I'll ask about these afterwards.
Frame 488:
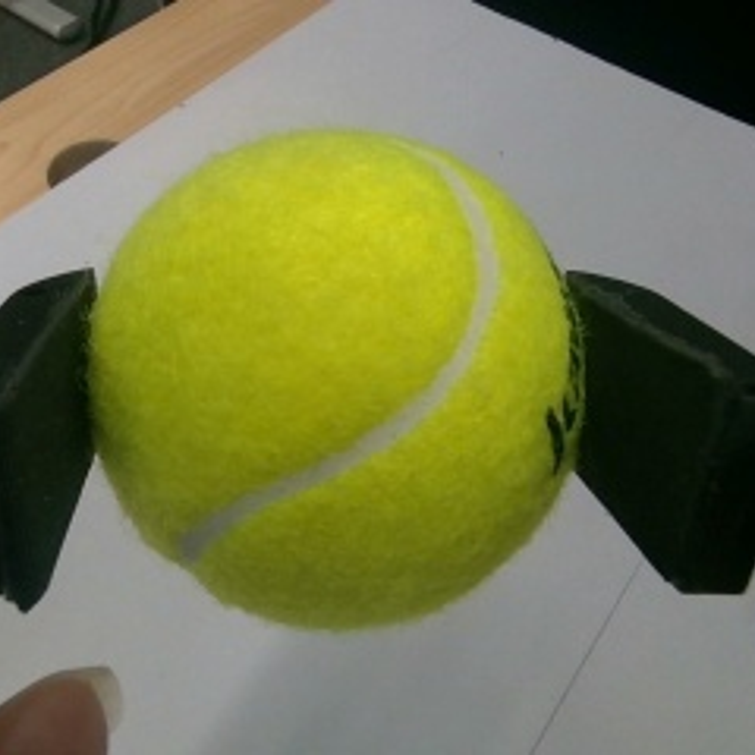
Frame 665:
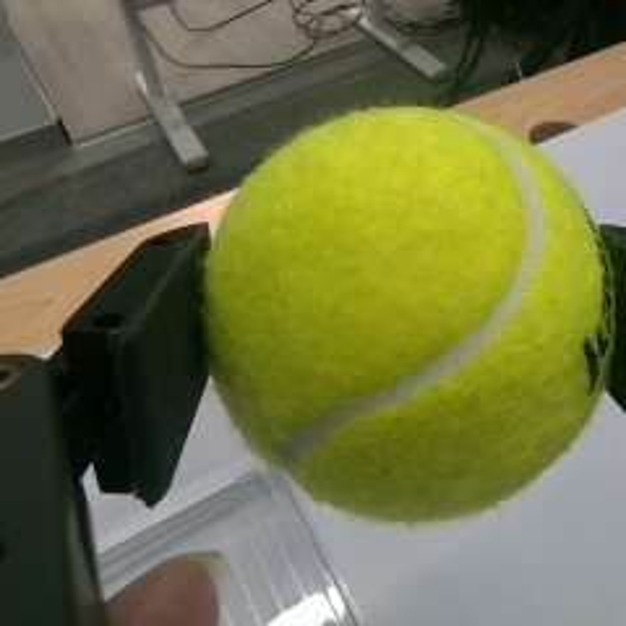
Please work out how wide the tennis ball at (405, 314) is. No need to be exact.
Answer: About 67 mm.
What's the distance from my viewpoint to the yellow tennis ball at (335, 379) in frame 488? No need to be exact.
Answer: About 79 mm.
